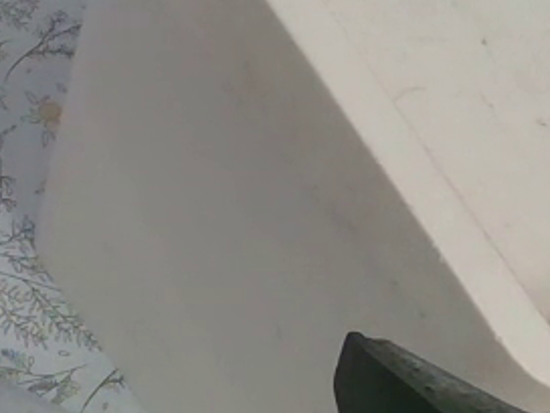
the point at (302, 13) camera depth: 219 mm
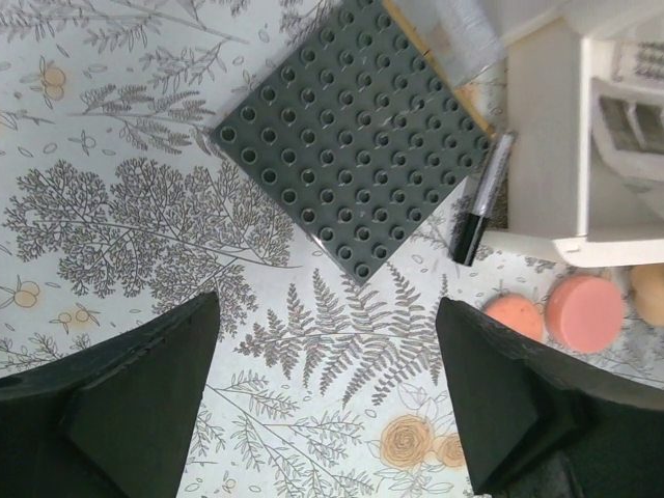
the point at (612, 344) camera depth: 342 mm
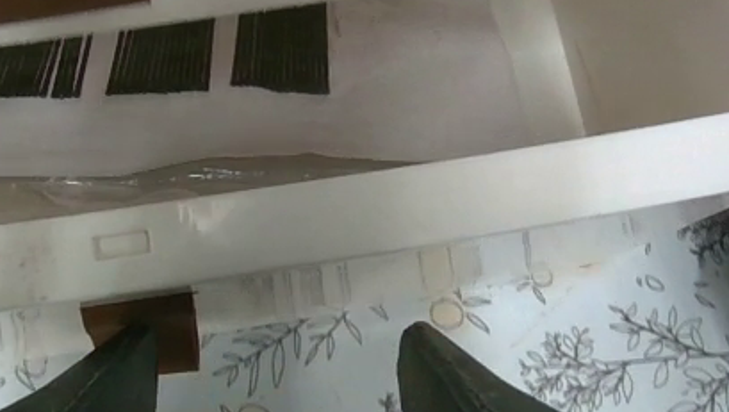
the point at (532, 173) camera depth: 130 mm
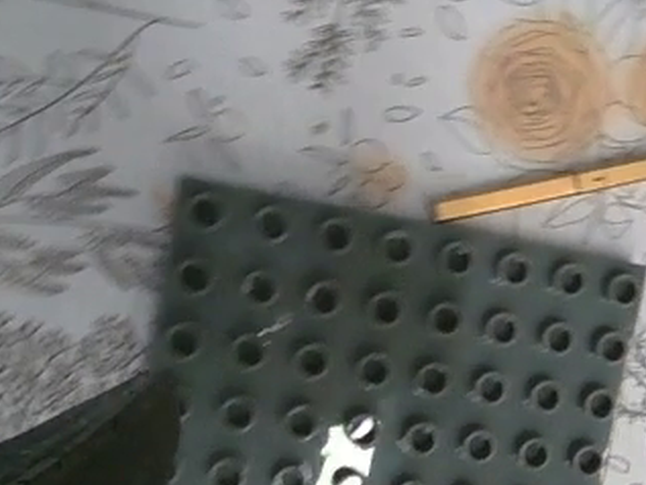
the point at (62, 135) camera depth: 224 mm
